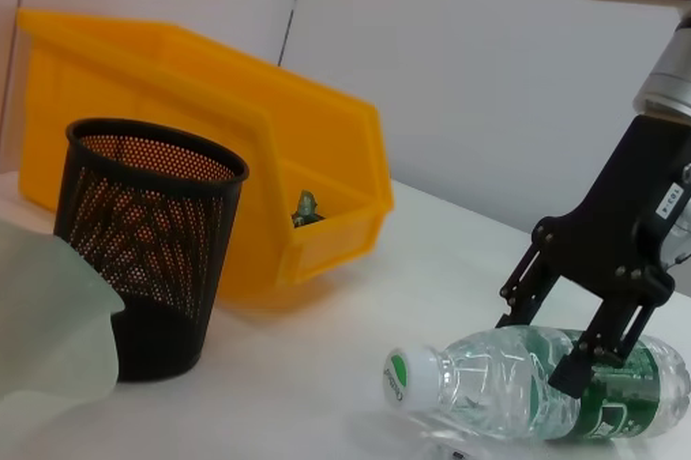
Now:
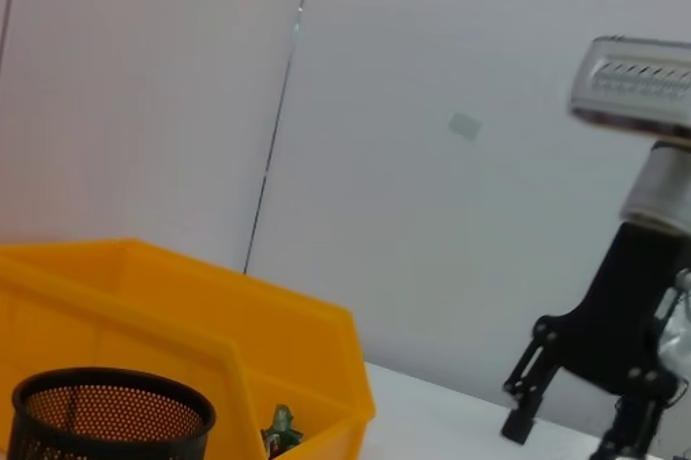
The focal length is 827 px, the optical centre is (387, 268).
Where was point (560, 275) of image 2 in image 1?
[587, 104]
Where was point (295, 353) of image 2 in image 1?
[322, 144]
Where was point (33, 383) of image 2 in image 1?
[84, 125]
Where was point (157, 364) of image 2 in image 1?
[194, 131]
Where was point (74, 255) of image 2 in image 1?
[115, 30]
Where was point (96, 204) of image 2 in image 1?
out of view
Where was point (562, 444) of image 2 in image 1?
hidden
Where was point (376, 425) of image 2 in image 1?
[393, 229]
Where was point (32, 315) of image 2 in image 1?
[77, 78]
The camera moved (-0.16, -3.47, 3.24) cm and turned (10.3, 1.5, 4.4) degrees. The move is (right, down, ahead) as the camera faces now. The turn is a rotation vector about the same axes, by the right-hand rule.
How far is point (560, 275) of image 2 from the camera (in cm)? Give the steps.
Same point in image 1: (587, 104)
Lens distortion: small
Corrected for the turn = (587, 104) rotated by (-10.3, -1.5, -4.4) degrees = (553, 242)
Disparity in y = 242 − 275 = -33 px
Pixels from centre = 242 − 268 = -26 px
Depth = (focal length × move down − pixels from centre × move ahead) ÷ disparity = (827 × (-3.47) − (-26) × 3.24) ÷ (-33) = (-2869.69 − (-84.24)) ÷ (-33) = -2785.45 ÷ (-33) = 84.4 cm
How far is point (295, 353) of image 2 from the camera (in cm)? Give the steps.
Same point in image 1: (322, 144)
Lens distortion: small
Corrected for the turn = (322, 144) rotated by (-10.3, -1.5, -4.4) degrees = (297, 299)
Disparity in y = 299 − 353 = -54 px
Pixels from centre = 299 − 268 = 31 px
Depth = (focal length × move down − pixels from centre × move ahead) ÷ disparity = (827 × (-3.47) − 31 × 3.24) ÷ (-54) = (-2869.69 − 100.44) ÷ (-54) = -2970.13 ÷ (-54) = 55.0 cm
